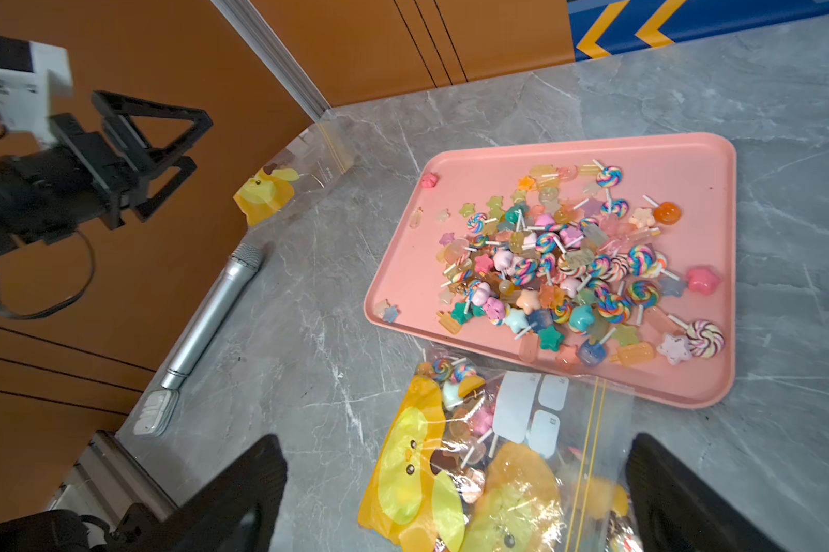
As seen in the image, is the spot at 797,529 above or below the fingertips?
Below.
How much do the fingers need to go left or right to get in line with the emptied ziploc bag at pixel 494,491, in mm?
Right by 29 mm.
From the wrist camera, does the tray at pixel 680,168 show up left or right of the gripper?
Right.
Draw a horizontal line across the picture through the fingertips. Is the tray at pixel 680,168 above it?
Yes.
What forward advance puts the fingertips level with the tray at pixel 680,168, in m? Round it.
0.31 m.
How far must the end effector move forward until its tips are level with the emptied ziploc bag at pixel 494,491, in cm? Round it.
10 cm.
